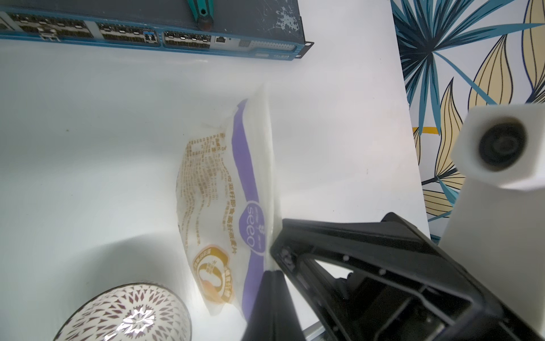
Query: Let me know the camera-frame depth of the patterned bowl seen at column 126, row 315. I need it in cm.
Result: 21.8 cm
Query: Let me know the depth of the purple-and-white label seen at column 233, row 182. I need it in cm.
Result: 11.3 cm
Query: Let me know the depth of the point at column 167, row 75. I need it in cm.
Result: 26.7 cm
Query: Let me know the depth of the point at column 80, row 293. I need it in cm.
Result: 21.3 cm
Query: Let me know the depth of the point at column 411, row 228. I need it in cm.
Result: 11.5 cm
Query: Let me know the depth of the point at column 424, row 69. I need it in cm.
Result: 48.5 cm
